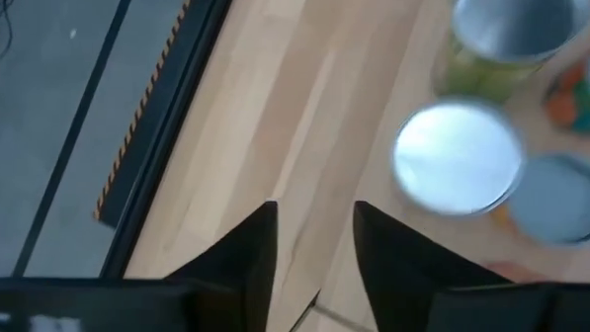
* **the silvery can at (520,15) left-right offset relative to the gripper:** 5 in to the right
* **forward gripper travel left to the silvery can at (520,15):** 4 in
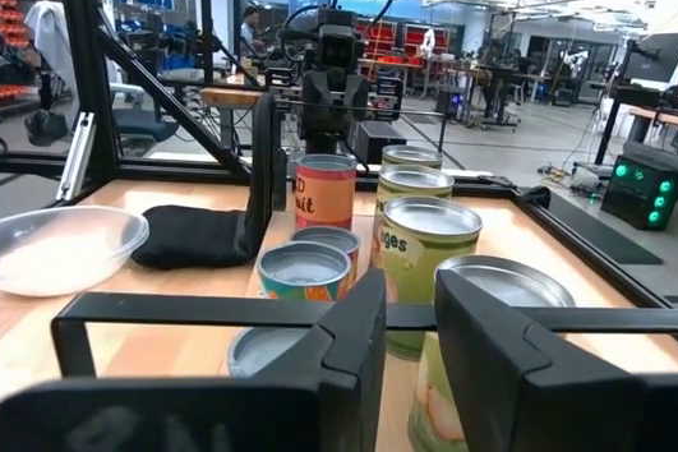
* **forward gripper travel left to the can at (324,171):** 12 in
